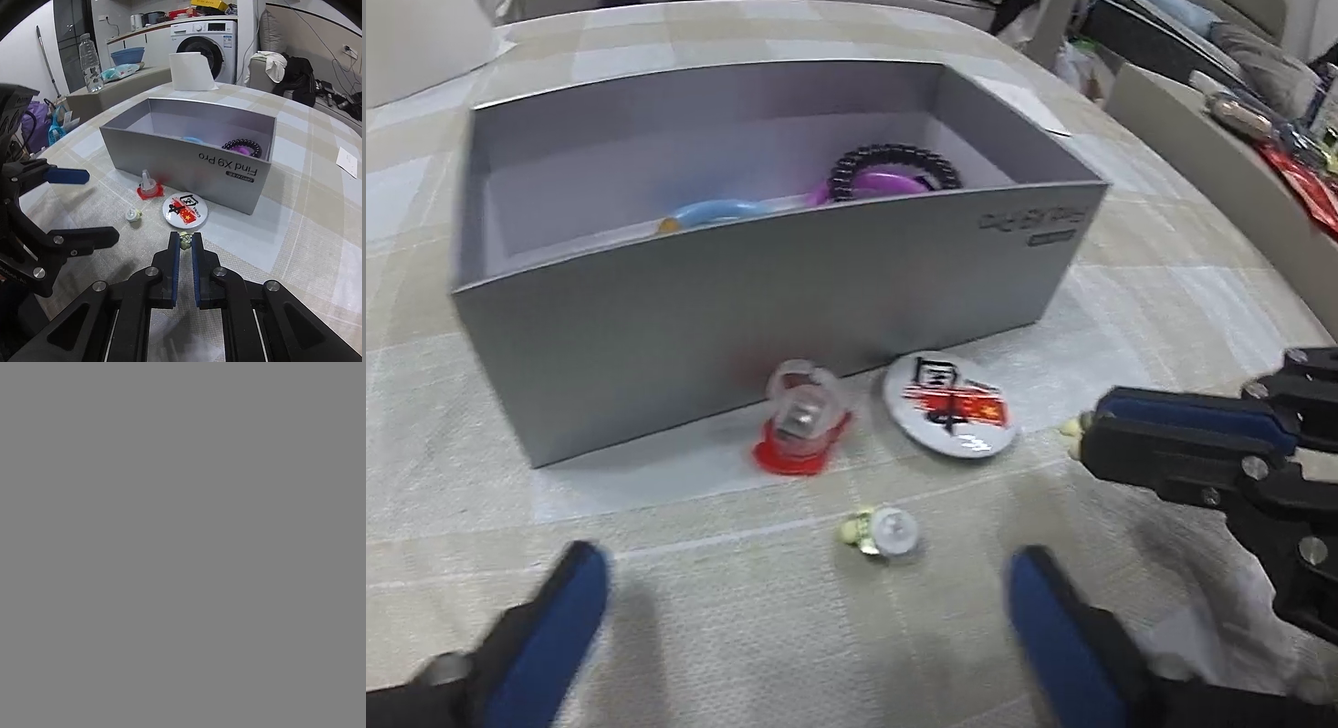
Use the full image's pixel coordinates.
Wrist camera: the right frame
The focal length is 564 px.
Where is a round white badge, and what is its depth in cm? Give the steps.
Position in the image: (948, 409)
Edge pixels: (881, 383), (1017, 429)
Apparent size = sqrt((1017 - 881)^2 + (429 - 383)^2) = 144 px
True size ≈ 4.2 cm
Depth = focal length * true size / apparent size = 564 * 4.2 / 144 = 16.5 cm
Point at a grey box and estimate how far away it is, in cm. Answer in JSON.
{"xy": [768, 298], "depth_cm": 12.7}
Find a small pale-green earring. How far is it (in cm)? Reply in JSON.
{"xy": [883, 535], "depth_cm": 13.0}
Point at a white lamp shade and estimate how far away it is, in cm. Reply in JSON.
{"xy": [404, 19], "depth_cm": 24.0}
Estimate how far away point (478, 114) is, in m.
0.135
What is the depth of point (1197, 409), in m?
0.120
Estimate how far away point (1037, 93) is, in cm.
37.6
